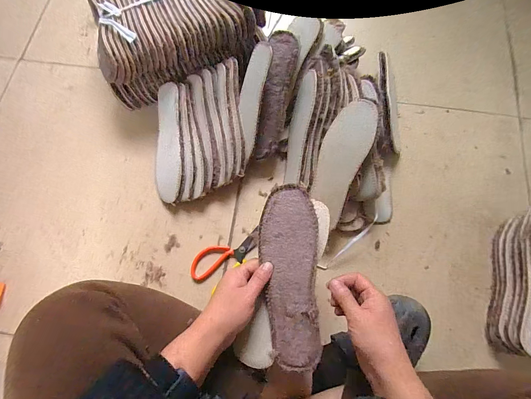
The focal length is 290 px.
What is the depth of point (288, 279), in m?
0.38
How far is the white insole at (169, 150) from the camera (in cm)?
59.3
